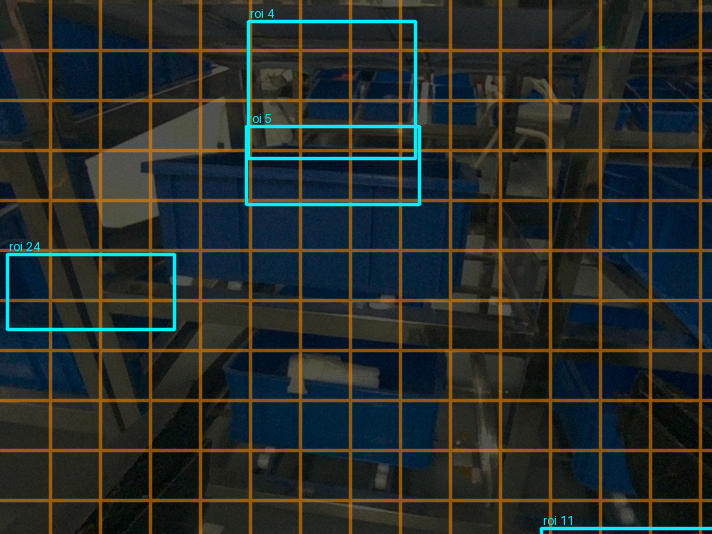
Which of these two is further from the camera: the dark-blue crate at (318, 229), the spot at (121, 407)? The spot at (121, 407).
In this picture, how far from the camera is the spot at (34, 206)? 0.732 metres.
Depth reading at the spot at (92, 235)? 0.726 metres.
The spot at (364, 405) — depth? 0.936 metres.
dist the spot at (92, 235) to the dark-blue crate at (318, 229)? 0.321 metres.
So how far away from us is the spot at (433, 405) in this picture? 0.908 metres.
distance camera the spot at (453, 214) 0.669 metres.
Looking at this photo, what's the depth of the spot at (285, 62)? 1.091 metres.
